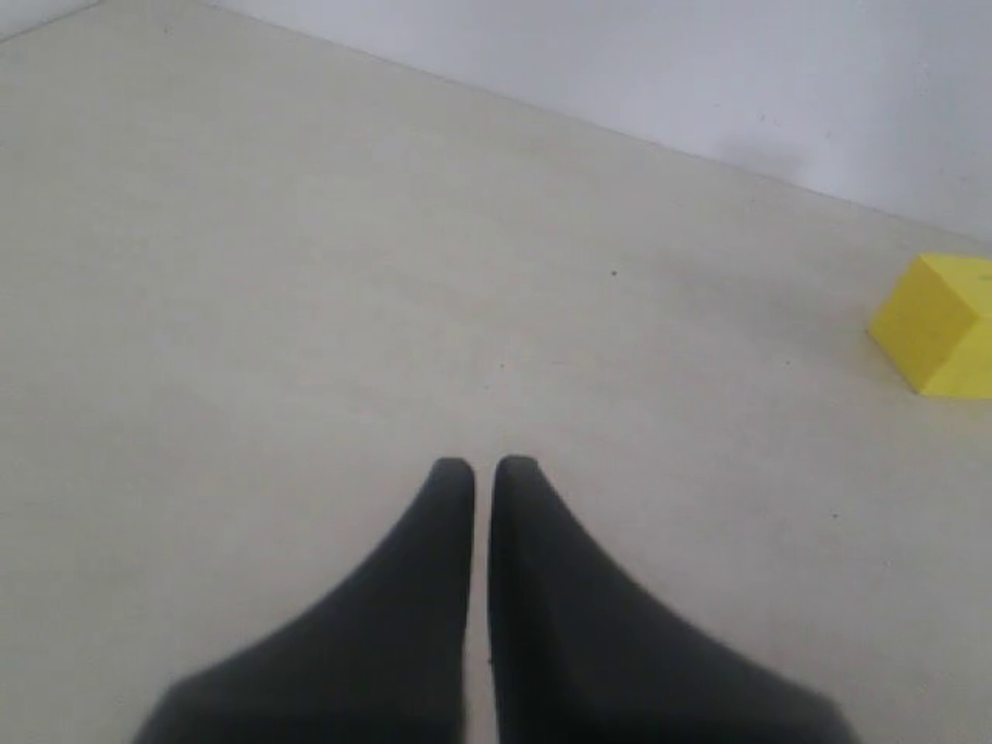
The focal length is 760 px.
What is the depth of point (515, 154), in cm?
58.2
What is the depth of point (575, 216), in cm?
52.4
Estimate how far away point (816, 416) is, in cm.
40.8
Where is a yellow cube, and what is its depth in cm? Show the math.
Pixel: (932, 324)
Opposite edges: (930, 254), (930, 394)
Apparent size = 394 - 254 = 140 px
Real size ≈ 8.2 cm
Distance from the camera = focal length × real size / apparent size = 760 × 8.2 / 140 = 44.5 cm
